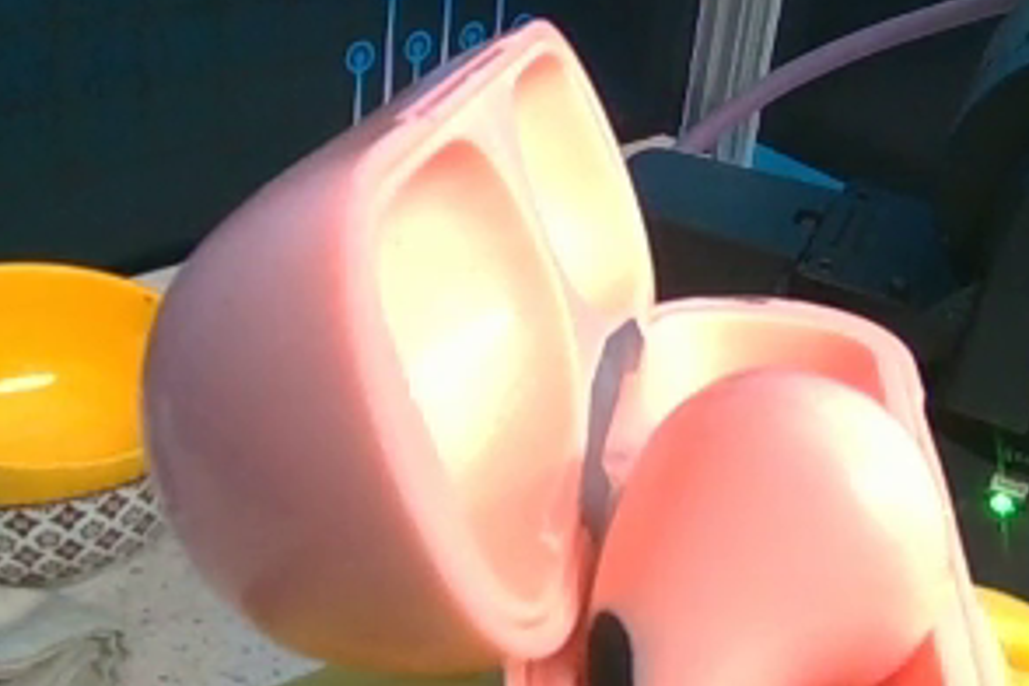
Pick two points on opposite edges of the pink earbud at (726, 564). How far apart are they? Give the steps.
Actual size ≈ 1.4 cm
Opposite edges: (608, 535), (934, 616)
Size in the image = √((934 − 608)² + (616 − 535)²) = 336 px
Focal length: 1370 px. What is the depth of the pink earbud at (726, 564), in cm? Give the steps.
Depth = focal length × actual size ÷ size in the image = 1370 × 1.4 ÷ 336 = 5.7 cm
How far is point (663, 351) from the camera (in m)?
0.088
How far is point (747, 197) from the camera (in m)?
0.278
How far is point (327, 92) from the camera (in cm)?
69.2
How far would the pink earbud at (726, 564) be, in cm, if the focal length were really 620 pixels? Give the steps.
Depth = focal length × actual size ÷ size in the image = 620 × 1.4 ÷ 336 = 2.6 cm
